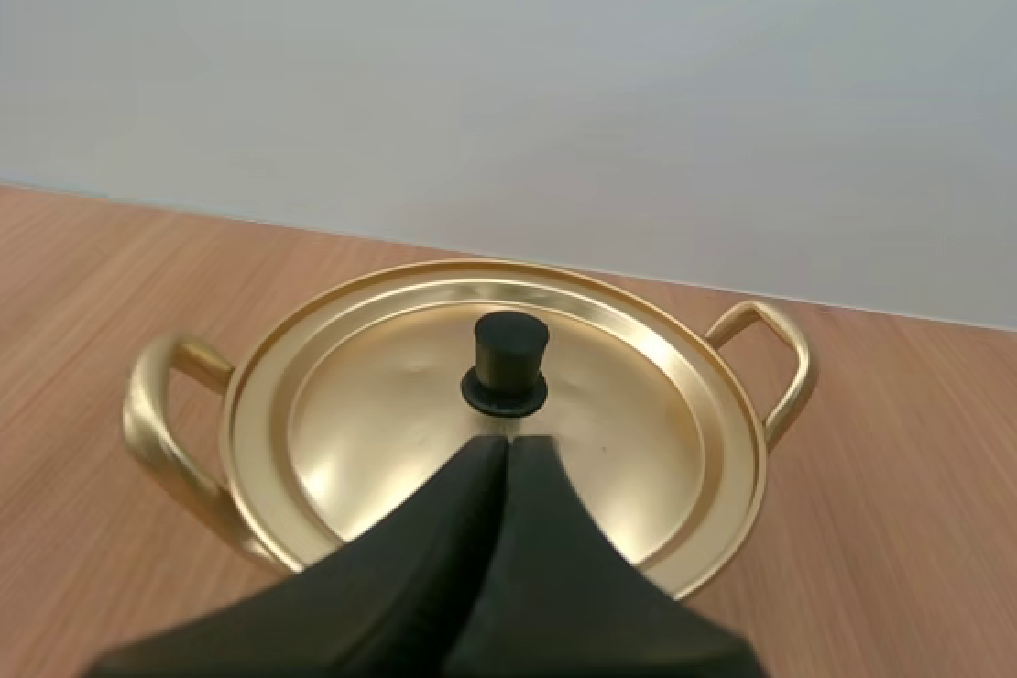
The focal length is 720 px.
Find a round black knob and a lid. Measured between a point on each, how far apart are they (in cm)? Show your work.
Round black knob: at (506, 382), depth ≈ 22.0 cm
Lid: at (350, 404), depth ≈ 22.2 cm
Offset across the image ≈ 4.9 cm
Depth offset = 22.2 - 22.0 = 0.2 cm
Distance = √(offset across the image² + depth offset²) = √(4.9² + 0.2²) = 4.9 cm
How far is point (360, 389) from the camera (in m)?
0.23
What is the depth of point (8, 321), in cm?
31.6
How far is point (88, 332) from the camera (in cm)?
31.9
